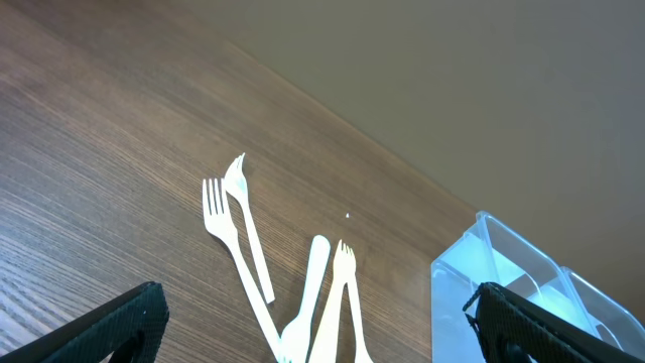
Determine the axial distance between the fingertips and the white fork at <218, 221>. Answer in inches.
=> 7.2
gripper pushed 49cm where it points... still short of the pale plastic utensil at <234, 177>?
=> Nope.
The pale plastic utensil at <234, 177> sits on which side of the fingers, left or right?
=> left
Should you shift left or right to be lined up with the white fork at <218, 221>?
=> left
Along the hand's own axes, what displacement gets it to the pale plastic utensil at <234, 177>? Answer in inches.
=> left by 3.7; down by 3.0; forward by 9.6
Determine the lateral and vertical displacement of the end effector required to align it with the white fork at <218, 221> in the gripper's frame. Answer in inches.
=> left by 3.8; down by 3.6
